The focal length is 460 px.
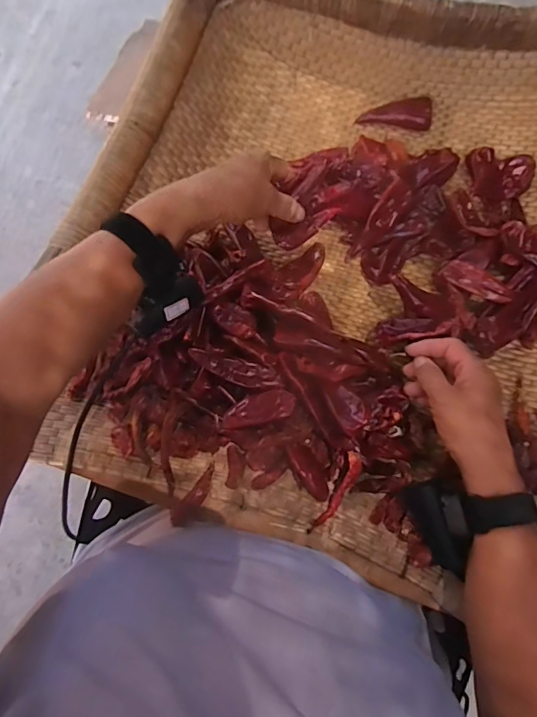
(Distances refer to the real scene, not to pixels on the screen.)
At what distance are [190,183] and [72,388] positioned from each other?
227 mm

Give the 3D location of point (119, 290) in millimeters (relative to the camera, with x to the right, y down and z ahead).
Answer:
(-110, -50, 342)

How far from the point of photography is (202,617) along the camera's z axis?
27.2 cm

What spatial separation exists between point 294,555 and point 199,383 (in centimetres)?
18.5

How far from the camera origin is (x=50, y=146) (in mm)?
1260

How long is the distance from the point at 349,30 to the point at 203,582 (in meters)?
0.614

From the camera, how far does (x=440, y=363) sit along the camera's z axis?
0.453 m

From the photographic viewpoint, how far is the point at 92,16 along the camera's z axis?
1.486 metres

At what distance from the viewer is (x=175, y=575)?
0.294 m

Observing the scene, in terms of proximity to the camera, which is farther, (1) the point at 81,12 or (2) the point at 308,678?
(1) the point at 81,12

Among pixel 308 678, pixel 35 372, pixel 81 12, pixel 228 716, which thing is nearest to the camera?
pixel 228 716

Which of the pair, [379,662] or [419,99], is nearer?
[379,662]

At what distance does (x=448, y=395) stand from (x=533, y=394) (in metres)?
0.138

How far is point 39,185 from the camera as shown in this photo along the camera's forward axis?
1207 millimetres

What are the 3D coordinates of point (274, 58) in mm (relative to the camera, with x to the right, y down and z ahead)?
(7, -388, 601)

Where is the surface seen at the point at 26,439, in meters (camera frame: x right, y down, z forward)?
(-0.169, 0.056, 0.325)

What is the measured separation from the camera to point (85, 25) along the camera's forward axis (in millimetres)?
1464

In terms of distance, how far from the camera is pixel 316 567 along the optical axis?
1.127 ft

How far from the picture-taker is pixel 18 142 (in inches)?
49.71

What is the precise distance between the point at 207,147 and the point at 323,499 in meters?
0.440

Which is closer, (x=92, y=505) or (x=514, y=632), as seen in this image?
(x=514, y=632)

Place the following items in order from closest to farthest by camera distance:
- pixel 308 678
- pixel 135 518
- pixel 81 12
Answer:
pixel 308 678 → pixel 135 518 → pixel 81 12

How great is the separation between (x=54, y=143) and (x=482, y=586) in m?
1.400
